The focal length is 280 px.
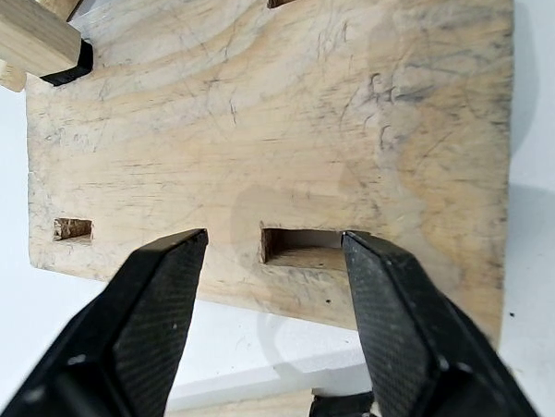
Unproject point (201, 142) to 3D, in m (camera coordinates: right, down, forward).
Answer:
(-0.032, -0.028, 0.121)

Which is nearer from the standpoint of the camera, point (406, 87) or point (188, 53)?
point (406, 87)

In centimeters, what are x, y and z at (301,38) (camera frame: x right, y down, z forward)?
(0.9, -6.1, 10.4)

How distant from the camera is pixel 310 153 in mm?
102

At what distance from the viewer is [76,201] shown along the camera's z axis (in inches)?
5.92

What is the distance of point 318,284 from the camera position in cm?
9.8

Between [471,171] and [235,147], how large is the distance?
8.2 centimetres

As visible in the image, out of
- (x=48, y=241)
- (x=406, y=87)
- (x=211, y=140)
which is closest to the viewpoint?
(x=406, y=87)

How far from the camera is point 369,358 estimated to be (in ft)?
0.250

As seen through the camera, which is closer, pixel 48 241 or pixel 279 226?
pixel 279 226

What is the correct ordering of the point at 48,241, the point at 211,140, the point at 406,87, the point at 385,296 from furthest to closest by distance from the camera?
1. the point at 48,241
2. the point at 211,140
3. the point at 406,87
4. the point at 385,296

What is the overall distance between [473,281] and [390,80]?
6.6cm

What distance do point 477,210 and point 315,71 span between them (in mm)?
69

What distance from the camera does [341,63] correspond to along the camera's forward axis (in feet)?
0.322

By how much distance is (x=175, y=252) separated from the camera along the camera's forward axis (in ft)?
0.250

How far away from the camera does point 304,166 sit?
0.103 m

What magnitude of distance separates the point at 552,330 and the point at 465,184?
5.7 centimetres

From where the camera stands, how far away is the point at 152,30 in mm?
131

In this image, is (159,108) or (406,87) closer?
(406,87)

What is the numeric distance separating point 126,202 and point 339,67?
0.363 ft

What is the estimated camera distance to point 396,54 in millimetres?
91

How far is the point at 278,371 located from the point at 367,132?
0.355 ft

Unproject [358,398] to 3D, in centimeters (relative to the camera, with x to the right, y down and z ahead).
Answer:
(3.3, 7.6, 10.8)
